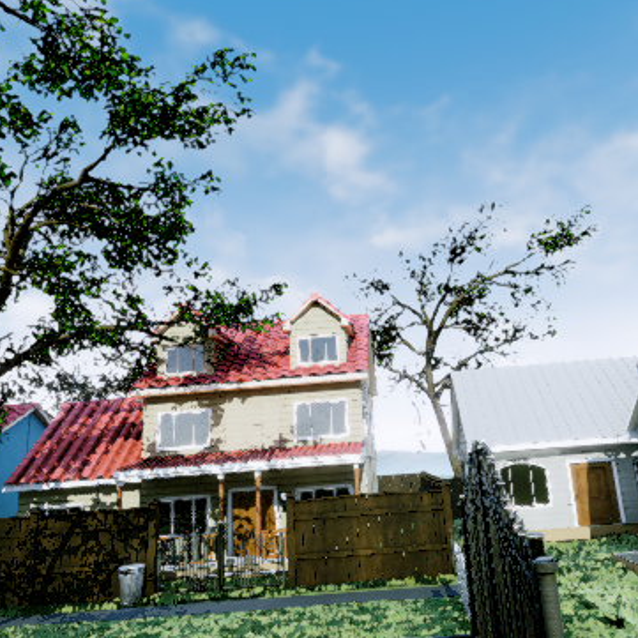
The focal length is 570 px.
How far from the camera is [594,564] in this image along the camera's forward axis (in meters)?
14.5

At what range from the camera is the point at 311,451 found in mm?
19085

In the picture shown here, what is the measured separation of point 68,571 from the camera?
1671 centimetres

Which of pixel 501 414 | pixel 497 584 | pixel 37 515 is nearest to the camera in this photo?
pixel 497 584

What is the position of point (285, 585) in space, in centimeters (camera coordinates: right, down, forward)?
(-83, 745, 1603)

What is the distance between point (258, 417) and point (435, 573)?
852 centimetres

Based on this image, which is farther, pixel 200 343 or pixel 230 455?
pixel 200 343

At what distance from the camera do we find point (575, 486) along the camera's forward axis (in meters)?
19.1

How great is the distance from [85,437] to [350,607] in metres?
14.7

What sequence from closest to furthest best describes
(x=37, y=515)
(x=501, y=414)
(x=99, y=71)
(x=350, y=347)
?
(x=37, y=515) → (x=501, y=414) → (x=350, y=347) → (x=99, y=71)

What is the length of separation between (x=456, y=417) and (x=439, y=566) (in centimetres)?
1036

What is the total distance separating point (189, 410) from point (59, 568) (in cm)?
637

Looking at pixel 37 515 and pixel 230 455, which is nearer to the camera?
pixel 37 515

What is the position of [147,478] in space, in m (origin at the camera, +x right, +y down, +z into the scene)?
(-5.37, 5.14, 19.05)

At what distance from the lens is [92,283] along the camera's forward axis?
19181 mm

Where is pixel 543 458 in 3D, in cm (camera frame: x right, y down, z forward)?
(810, 502, 1944)

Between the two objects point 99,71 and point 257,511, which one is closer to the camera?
point 257,511

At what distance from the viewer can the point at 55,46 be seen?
78.5 feet

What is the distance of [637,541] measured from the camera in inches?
686

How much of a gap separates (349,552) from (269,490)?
531cm

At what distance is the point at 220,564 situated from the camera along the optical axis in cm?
1609

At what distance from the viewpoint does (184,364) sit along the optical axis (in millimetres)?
21944

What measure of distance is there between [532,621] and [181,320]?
56.8 ft
